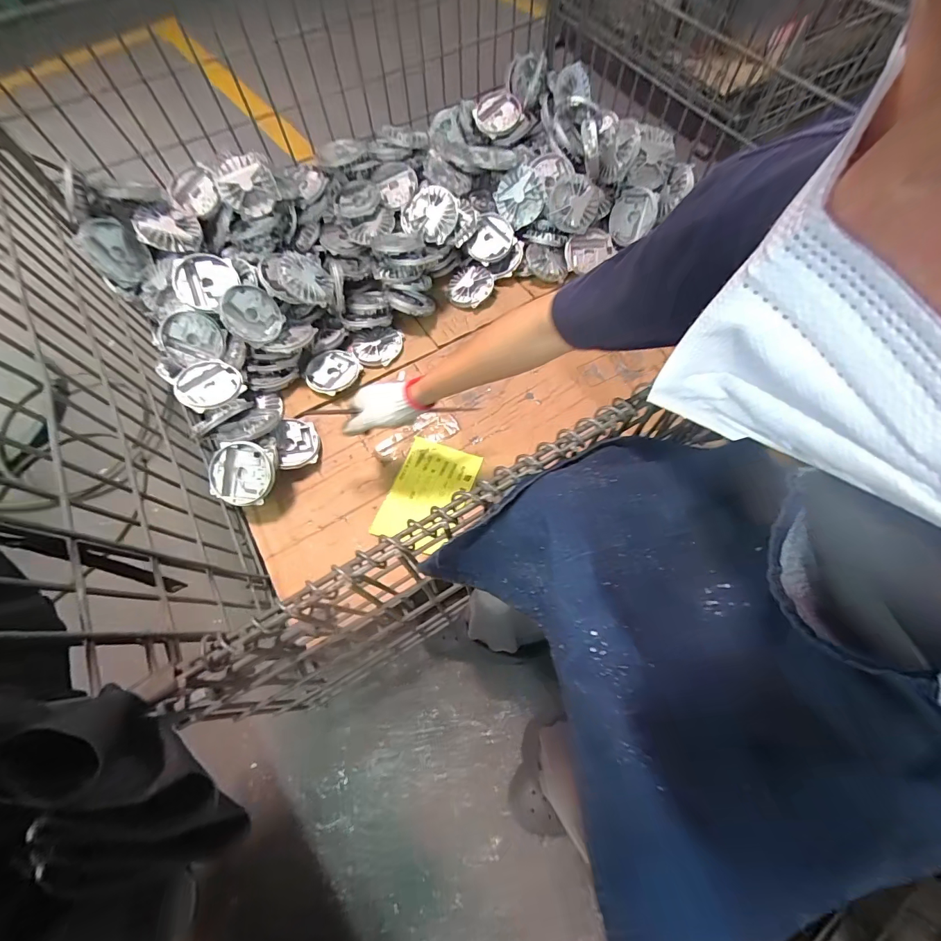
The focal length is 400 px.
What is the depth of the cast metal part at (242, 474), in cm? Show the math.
Endpoints: (207, 474), (276, 474)
Physical span ≈ 12.1 cm
Apparent span = 276 - 207 = 69 px
Distance = focal length · physical span / apparent span = 400 · 12.1 / 69 = 70.1 cm
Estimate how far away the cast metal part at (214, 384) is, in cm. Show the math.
Endpoints: (174, 396), (241, 373)
Physical span ≈ 13.5 cm
Apparent span = √((241 - 174)² + (396 - 373)²) = 71 px
Distance = focal length · physical span / apparent span = 400 · 13.5 / 71 = 76.1 cm
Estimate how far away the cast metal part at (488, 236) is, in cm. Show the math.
Endpoints: (504, 219), (478, 263)
Physical span ≈ 11.2 cm
Apparent span = √((504 - 478)² + (263 - 219)²) = 51 px
Distance = focal length · physical span / apparent span = 400 · 11.2 / 51 = 87.8 cm
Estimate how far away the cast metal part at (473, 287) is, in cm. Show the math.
Endpoints: (447, 287), (494, 287)
Physical span ≈ 10.7 cm
Apparent span = 494 - 447 = 47 px
Distance = focal length · physical span / apparent span = 400 · 10.7 / 47 = 91.1 cm
